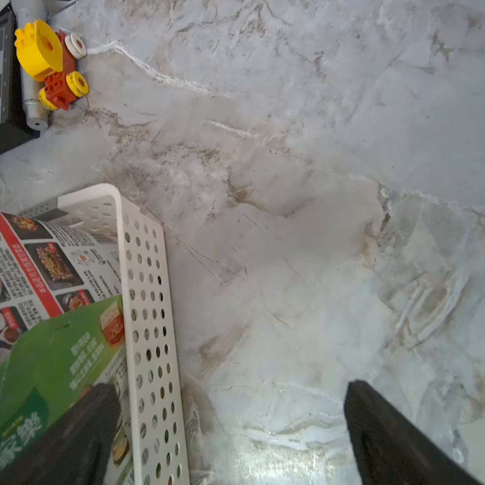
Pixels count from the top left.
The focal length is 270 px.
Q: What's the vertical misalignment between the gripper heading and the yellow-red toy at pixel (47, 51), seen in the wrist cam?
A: up 13.5 cm
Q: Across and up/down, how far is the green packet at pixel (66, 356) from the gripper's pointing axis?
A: left 8.6 cm; down 2.5 cm
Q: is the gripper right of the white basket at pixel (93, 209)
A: yes
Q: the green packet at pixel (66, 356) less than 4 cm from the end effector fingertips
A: no
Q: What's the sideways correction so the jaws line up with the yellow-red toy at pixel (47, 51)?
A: left 23.5 cm
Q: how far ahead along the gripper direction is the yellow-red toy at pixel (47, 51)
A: ~33.9 cm
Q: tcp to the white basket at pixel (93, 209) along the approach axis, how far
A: ~16.6 cm
